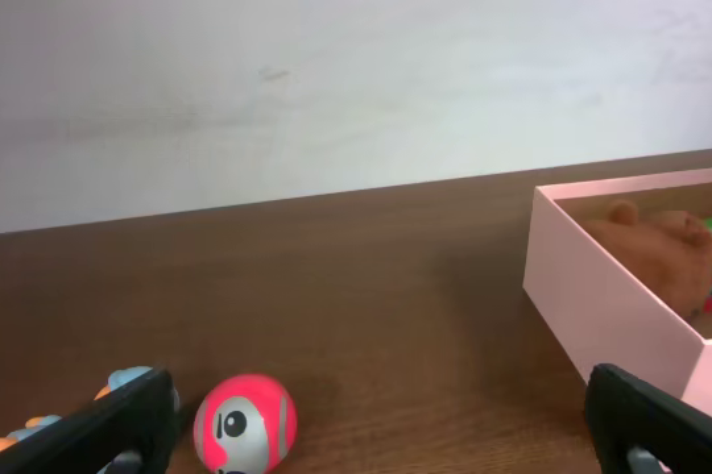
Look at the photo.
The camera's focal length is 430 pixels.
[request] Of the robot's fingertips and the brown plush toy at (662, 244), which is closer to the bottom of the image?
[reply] the robot's fingertips
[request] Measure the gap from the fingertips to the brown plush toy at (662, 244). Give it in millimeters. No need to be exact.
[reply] 281mm
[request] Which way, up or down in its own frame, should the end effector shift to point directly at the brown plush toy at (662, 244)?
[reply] down
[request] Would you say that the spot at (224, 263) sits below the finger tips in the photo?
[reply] no
